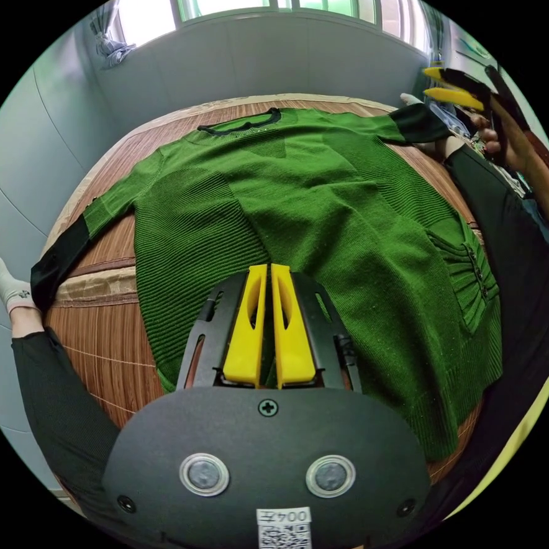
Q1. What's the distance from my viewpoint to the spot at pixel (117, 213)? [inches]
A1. about 8.9 in

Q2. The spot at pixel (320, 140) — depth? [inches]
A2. about 11.5 in

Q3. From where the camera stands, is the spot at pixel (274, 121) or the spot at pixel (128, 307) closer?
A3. the spot at pixel (128, 307)

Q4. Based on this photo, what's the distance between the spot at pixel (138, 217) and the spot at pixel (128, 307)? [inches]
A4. about 5.7 in

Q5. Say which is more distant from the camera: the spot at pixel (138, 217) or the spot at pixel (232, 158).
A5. the spot at pixel (232, 158)

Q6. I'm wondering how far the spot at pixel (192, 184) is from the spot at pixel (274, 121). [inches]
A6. about 11.7 in

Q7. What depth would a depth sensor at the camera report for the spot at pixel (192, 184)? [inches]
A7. about 9.4 in

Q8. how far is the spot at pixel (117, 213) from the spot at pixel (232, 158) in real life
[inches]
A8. about 9.3 in

